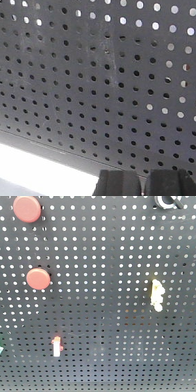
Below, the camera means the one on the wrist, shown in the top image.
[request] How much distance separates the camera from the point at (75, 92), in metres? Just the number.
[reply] 0.373
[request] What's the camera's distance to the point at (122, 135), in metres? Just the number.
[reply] 0.363
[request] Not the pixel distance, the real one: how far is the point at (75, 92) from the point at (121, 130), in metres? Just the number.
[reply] 0.063
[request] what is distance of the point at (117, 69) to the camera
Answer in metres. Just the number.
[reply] 0.334
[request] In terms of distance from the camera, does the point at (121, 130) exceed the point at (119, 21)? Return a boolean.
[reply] True
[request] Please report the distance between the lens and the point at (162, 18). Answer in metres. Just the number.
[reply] 0.291
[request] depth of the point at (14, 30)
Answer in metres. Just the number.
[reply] 0.382
